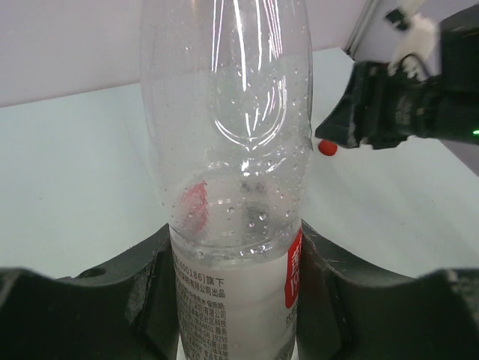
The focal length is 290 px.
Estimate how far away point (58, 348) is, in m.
0.044
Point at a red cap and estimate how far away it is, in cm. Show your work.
Position in the image: (326, 149)
Edge pixels: (318, 144), (335, 152)
Size in pixels = √((335 - 318)² + (152 - 144)²) = 19 px
Real size ≈ 4.0 cm
Distance from the camera = focal length × real size / size in pixels = 290 × 4.0 / 19 = 61.1 cm
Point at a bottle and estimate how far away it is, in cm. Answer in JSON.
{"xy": [243, 288], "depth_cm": 8.5}
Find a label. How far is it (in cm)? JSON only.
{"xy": [236, 313], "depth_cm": 8.7}
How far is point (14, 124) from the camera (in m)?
0.559
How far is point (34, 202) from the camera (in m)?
0.476
